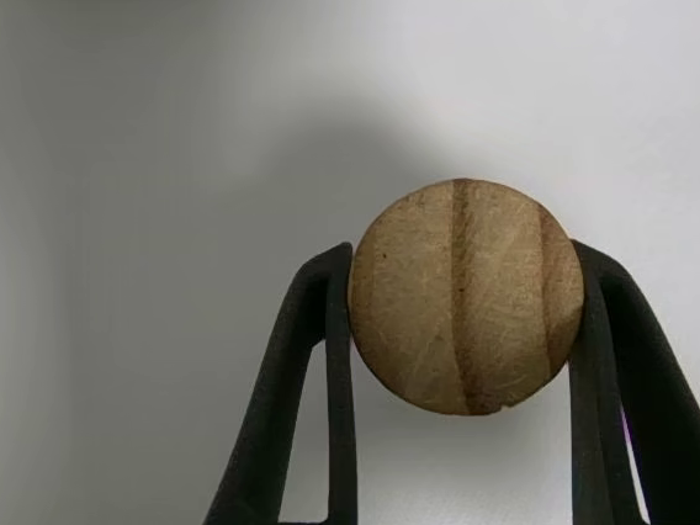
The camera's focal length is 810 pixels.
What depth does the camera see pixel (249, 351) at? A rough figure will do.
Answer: Maybe 7 inches.
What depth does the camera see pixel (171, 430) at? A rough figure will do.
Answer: Maybe 7 inches.
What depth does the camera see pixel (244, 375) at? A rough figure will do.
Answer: Maybe 7 inches.
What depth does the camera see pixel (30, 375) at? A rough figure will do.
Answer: Maybe 7 inches.
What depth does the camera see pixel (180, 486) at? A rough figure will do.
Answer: Maybe 7 inches.
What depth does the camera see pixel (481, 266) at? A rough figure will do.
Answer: Maybe 5 inches.
